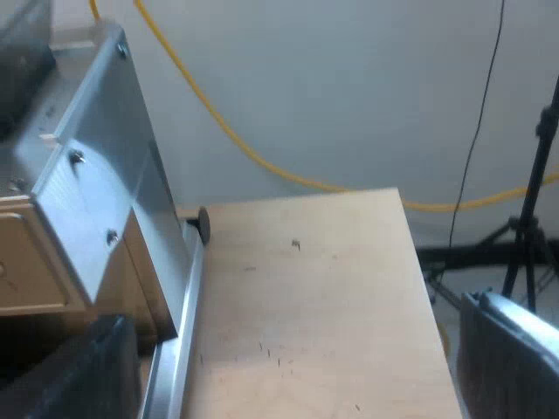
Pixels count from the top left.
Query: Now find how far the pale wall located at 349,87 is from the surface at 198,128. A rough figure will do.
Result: 35 cm.
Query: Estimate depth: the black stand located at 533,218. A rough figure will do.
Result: 117 cm.
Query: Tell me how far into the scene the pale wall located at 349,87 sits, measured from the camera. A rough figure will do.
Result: 115 cm.
